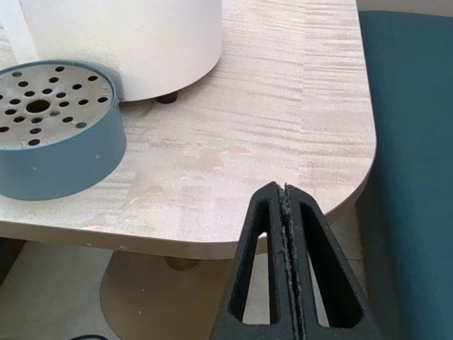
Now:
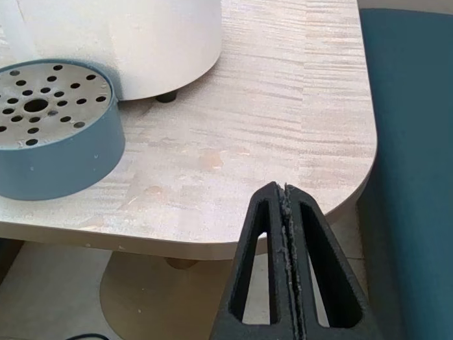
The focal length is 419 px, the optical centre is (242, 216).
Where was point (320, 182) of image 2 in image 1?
[320, 182]
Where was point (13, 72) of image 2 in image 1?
[16, 74]
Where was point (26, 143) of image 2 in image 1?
[29, 143]
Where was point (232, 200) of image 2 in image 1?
[232, 200]
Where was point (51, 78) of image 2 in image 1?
[53, 79]
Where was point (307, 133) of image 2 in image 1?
[306, 134]
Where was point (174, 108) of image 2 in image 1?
[175, 108]
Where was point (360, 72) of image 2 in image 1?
[359, 73]
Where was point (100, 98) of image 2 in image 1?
[102, 99]
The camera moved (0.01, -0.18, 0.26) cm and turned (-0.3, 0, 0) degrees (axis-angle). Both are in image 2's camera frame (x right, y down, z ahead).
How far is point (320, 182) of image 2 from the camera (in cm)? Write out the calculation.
Same point in image 1: (320, 182)
Lens distortion: small
Without the rotation = (320, 182) rotated by (0.3, 0, 0) degrees = (320, 180)
Disparity in y = 180 - 182 = -2 px, too small to triangulate
Depth by eye ≈ 33.6 cm
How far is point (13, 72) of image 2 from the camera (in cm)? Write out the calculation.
Same point in image 1: (16, 74)
Lens distortion: small
Without the rotation = (16, 74) rotated by (0.3, 0, 0) degrees = (16, 72)
Disparity in x = 16 - 13 = 3 px, too small to triangulate
Depth by eye ≈ 34.6 cm
